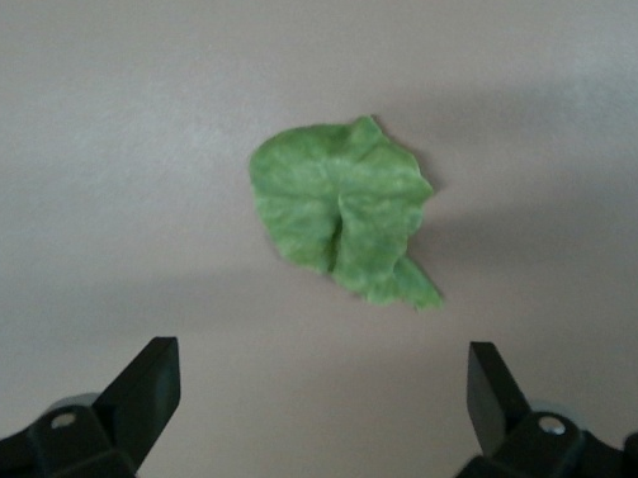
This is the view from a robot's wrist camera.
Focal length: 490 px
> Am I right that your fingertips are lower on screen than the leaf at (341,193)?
Yes.
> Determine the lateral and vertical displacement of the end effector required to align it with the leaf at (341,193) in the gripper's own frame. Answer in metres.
right by 0.002, up by 0.042
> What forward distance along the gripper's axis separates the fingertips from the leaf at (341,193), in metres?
0.135
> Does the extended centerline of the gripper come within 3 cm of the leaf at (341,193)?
No.
